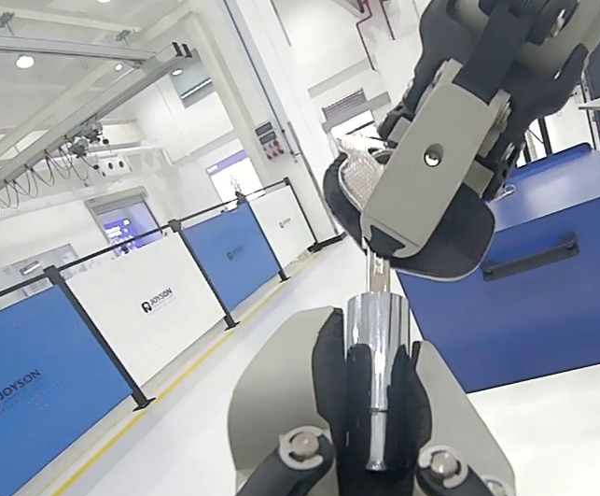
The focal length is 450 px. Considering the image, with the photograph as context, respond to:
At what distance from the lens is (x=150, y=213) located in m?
7.019

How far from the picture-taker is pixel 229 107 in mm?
6401

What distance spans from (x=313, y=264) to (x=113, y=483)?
3.867 meters

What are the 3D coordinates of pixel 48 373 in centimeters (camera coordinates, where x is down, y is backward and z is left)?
(82.0, -308.2, 166.3)

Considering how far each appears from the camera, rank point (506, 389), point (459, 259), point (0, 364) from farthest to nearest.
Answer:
point (0, 364) → point (506, 389) → point (459, 259)

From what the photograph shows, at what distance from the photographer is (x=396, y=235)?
0.133 metres

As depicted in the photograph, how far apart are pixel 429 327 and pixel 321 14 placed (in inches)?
294.62

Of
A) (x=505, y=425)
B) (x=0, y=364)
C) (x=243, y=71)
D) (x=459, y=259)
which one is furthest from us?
(x=243, y=71)

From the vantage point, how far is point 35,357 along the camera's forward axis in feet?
10.053

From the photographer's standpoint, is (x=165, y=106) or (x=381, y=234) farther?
(x=165, y=106)

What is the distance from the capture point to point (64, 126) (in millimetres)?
6048

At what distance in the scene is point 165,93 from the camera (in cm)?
697.3

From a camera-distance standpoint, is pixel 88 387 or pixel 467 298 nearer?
pixel 467 298

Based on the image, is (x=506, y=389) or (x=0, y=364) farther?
(x=0, y=364)

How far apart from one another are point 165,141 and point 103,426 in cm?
475.1

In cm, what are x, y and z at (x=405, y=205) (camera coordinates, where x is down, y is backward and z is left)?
(-1.2, -13.3, -3.0)

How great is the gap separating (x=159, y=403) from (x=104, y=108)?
13.680 feet

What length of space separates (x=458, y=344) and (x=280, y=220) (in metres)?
5.632

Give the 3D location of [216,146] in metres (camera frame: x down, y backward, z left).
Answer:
(-1.420, -7.161, 1.178)

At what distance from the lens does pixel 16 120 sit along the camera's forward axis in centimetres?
631.1

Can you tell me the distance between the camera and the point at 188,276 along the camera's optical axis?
4515 mm

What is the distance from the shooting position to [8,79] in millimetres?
5817

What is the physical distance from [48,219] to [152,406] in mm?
3678
